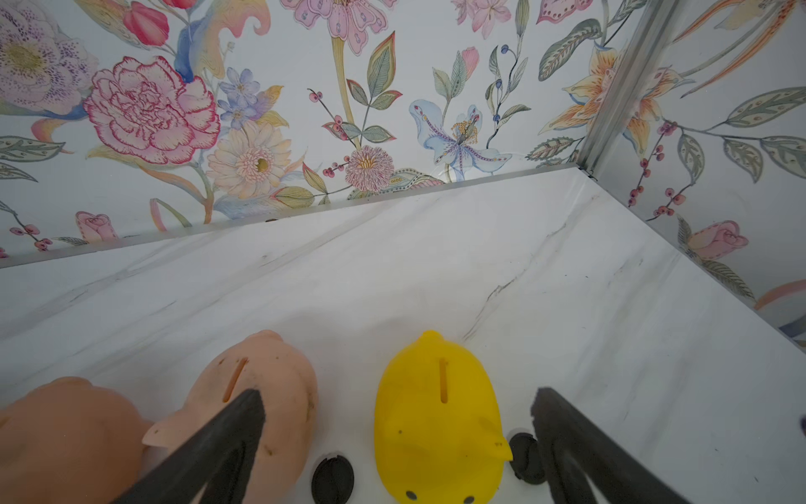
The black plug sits 209 millimetres from the gripper's fingertips.
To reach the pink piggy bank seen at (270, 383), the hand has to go left.
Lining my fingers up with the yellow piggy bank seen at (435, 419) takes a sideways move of 23 millimetres right.
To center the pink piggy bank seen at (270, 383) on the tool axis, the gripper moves 95 millimetres left and 90 millimetres down.
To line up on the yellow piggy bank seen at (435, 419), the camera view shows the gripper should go down.
